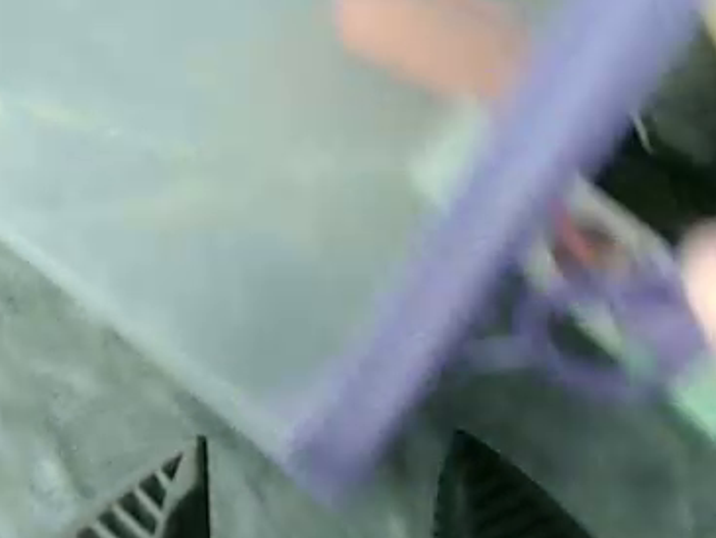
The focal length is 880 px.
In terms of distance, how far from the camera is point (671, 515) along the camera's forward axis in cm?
14.8

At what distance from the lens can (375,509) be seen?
0.152 m

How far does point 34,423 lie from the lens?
0.160m

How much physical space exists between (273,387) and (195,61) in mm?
61

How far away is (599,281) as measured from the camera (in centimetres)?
14.0

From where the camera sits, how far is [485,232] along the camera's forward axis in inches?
4.50

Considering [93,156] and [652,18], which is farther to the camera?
[93,156]

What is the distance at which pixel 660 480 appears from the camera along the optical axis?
149 millimetres

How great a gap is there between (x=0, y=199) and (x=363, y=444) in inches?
3.56

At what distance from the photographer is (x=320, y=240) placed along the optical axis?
0.158 m

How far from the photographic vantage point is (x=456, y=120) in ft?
0.519

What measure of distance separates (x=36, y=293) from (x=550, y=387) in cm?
9.5

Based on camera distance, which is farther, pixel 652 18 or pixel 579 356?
pixel 579 356

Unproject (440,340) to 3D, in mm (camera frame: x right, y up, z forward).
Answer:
(11, -9, 117)

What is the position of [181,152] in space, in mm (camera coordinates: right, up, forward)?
(-32, 21, 162)

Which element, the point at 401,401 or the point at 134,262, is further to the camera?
the point at 134,262

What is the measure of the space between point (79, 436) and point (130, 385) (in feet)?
0.045

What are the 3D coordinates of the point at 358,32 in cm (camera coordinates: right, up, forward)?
(0.0, 4.2, 16.1)

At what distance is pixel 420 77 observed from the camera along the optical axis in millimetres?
159

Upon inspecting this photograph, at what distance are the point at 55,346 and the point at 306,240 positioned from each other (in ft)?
0.168

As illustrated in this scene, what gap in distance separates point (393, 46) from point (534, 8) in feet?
0.080
